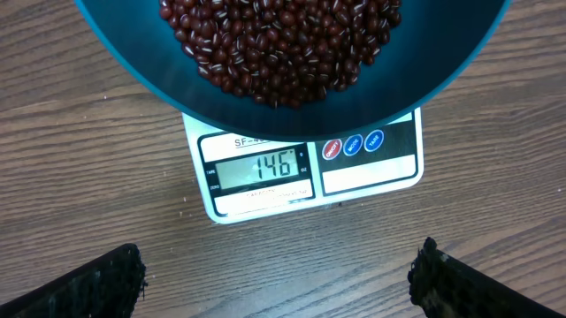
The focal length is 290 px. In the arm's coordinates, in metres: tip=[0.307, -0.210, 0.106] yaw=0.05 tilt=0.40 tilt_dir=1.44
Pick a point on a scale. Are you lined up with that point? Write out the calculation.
Scale: at (263, 177)
Where the gripper would land: (271, 199)
Offset right in the image ≈ -0.005 m
Offset up in the image ≈ 0.015 m
Image right, in the arm's axes = (cos(yaw), sin(yaw)) = (cos(0.05), sin(0.05)) = (0.999, 0.050)
Image up, in the arm's axes = (-sin(yaw), cos(yaw)) = (-0.050, 0.999)
Move = offset right * image right + offset up * image up = -0.005 * (0.999, 0.050) + 0.015 * (-0.050, 0.999) = (-0.006, 0.015) m
New position = tip + move = (0.307, -0.210) + (-0.006, 0.015) = (0.301, -0.195) m
Length of the move = sqrt((-0.006)^2 + 0.015^2) = 0.016 m
Lined up (within 0.02 m)? 0.016 < 0.02, so yes
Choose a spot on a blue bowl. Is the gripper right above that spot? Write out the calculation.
Blue bowl: at (443, 34)
Where the gripper would land: (271, 199)
Offset right in the image ≈ 0.071 m
Offset up in the image ≈ 0.088 m
Image right, in the arm's axes = (cos(yaw), sin(yaw)) = (cos(0.05), sin(0.05)) = (0.999, 0.050)
Image up, in the arm's axes = (-sin(yaw), cos(yaw)) = (-0.050, 0.999)
Move = offset right * image right + offset up * image up = 0.071 * (0.999, 0.050) + 0.088 * (-0.050, 0.999) = (0.067, 0.091) m
New position = tip + move = (0.307, -0.210) + (0.067, 0.091) = (0.374, -0.119) m
Length of the move = sqrt(0.067^2 + 0.091^2) = 0.113 m
Lined up (within 0.02 m)? 0.113 >= 0.02, so no
